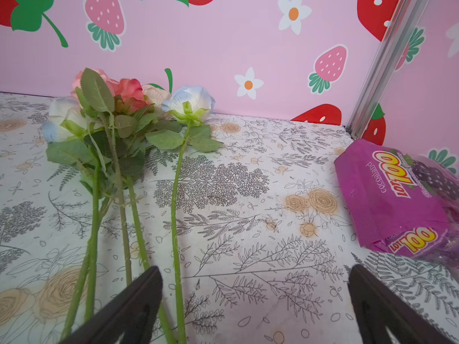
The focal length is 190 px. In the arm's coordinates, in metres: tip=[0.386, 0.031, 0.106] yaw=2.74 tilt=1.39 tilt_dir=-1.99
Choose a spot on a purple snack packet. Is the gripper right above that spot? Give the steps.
Purple snack packet: at (418, 215)
Where the gripper would land: (239, 339)
Error right in the image ~ 0.167 m
Error up in the image ~ 0.078 m
Image right, in the arm's axes = (cos(yaw), sin(yaw)) = (cos(2.74), sin(2.74)) = (-0.920, 0.391)
Image up, in the arm's axes = (-sin(yaw), cos(yaw)) = (-0.391, -0.920)
Move = error right * image right + error up * image up = 0.167 * (-0.920, 0.391) + 0.078 * (-0.391, -0.920) = (-0.184, -0.006) m
New position = tip + move = (0.386, 0.031) + (-0.184, -0.006) = (0.202, 0.025) m
Length of the move = sqrt((-0.184)**2 + (-0.006)**2) = 0.184 m
Lined up (within 0.02 m)? 0.184 >= 0.02, so no
